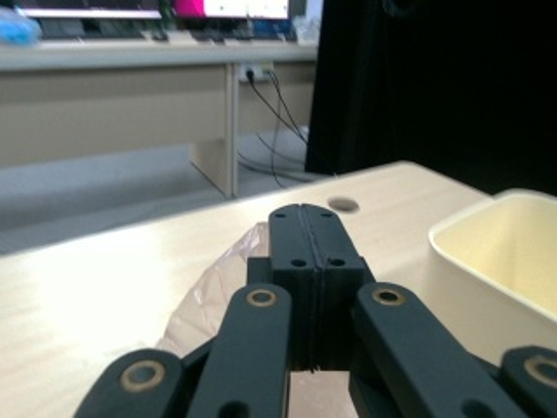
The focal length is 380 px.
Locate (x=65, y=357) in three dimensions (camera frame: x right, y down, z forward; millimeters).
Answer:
(-182, 127, 317)

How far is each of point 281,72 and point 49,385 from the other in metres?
1.684

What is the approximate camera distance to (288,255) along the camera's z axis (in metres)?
0.087

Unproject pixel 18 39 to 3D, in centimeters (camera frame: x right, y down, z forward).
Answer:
(-88.1, -57.5, 124.9)

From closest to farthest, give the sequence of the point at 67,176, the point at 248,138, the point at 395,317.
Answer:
the point at 395,317 < the point at 67,176 < the point at 248,138

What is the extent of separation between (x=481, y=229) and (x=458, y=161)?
1.156 metres

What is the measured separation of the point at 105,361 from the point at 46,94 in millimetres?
1347

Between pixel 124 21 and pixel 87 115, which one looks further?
pixel 124 21

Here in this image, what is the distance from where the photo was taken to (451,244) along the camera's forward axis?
279mm

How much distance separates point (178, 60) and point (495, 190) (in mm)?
1267

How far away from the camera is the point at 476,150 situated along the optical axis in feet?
4.214

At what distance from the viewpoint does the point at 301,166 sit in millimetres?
2354

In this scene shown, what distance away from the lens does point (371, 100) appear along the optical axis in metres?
1.580

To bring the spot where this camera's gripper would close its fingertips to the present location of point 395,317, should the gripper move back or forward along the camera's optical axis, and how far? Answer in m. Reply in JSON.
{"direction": "back", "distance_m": 0.048}

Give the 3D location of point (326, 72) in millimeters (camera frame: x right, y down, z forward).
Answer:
(196, -563, 1560)

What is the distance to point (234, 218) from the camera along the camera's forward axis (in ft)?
1.768

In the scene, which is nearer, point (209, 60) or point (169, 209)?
point (209, 60)

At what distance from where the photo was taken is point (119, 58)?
1393 mm

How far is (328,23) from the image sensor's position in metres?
1.460

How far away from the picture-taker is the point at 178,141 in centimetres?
170.5

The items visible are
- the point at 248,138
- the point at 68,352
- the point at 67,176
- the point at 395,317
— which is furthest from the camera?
the point at 248,138

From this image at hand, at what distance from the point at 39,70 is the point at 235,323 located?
1565mm

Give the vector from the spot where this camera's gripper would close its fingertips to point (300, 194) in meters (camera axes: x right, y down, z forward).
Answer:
(0.028, -0.032, 0.506)

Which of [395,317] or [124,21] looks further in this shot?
[124,21]

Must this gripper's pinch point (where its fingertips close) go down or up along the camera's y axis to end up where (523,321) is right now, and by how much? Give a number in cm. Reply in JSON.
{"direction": "down", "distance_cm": 5.3}

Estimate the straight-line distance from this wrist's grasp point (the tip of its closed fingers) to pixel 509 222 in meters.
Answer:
0.287

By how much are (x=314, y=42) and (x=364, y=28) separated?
0.438 metres
